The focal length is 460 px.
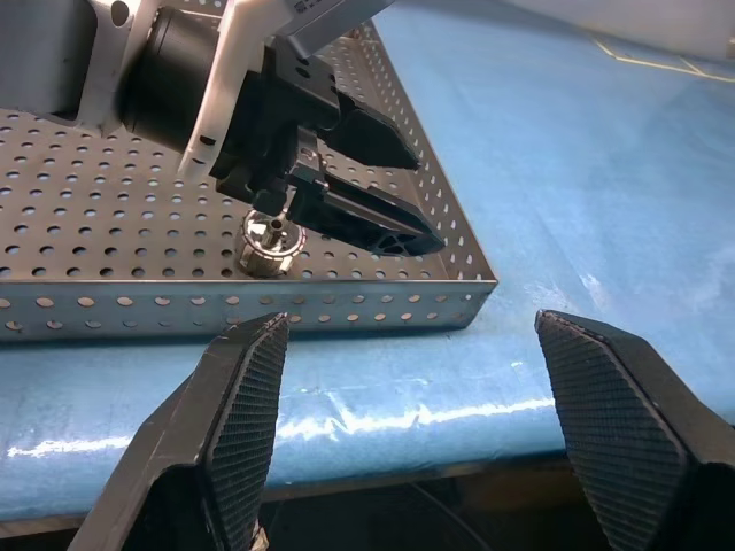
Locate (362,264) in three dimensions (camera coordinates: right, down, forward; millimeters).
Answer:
(1, -5, 262)

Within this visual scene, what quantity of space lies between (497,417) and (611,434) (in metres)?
0.17

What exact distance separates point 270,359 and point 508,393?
0.18 m

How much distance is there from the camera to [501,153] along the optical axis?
1.377 ft

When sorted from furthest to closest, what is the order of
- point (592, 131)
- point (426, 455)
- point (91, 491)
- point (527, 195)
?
point (592, 131) > point (527, 195) > point (426, 455) > point (91, 491)

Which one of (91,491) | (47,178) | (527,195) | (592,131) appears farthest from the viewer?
(592,131)

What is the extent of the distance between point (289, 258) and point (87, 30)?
0.13 meters

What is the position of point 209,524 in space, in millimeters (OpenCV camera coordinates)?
(-21, 35, 63)

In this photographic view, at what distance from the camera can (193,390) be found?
0.227ft

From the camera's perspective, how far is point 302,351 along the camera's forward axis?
22.6 cm

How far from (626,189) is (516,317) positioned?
245 millimetres

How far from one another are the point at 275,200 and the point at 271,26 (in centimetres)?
6.3

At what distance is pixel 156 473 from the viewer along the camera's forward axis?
57 mm

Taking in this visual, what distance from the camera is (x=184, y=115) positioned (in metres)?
0.17

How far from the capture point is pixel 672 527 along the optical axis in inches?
2.43

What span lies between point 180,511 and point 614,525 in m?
0.07

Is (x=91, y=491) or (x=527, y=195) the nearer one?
(x=91, y=491)

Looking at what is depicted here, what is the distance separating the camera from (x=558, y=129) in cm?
48.9

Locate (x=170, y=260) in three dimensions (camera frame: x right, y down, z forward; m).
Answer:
(-0.099, -0.006, 0.236)

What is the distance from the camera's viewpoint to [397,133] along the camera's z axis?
0.24 meters

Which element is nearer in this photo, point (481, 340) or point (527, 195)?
point (481, 340)

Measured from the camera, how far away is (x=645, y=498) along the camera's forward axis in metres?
0.07
